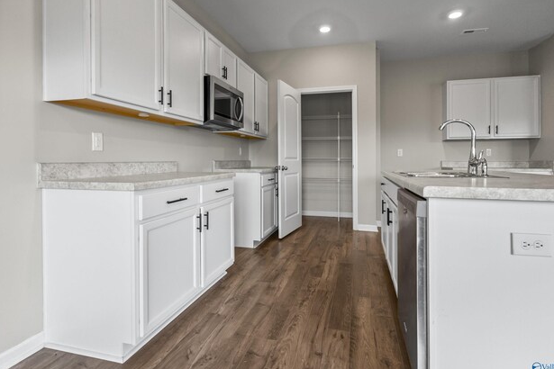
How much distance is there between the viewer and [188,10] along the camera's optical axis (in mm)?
3009

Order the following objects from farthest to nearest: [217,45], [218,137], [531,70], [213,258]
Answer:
[531,70], [218,137], [217,45], [213,258]

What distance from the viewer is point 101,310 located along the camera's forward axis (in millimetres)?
1526

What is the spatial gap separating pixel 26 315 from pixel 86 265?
1.22ft

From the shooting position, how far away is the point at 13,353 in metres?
1.47

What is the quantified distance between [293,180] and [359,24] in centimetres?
205

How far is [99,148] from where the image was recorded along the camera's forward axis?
76.4 inches

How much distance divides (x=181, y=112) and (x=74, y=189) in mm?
1011

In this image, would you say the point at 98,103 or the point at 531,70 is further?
the point at 531,70

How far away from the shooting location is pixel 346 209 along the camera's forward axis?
17.4ft

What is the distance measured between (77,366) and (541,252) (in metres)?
1.98

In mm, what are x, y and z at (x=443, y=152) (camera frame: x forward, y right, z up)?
(4740, 2592, 498)

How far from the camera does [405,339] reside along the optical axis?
144 cm

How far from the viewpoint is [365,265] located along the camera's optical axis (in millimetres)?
2831

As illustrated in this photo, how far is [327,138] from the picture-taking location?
5086mm

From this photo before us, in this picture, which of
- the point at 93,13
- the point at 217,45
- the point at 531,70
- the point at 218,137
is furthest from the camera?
the point at 531,70

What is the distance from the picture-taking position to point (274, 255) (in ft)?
10.3

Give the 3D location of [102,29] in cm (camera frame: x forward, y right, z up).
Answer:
(162, -92, 82)

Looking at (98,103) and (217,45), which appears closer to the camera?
(98,103)

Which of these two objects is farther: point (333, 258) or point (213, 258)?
point (333, 258)

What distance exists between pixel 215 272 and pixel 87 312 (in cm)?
91

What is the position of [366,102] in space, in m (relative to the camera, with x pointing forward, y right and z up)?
(4.17, 1.22, 1.13)

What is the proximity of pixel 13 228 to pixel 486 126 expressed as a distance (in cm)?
523
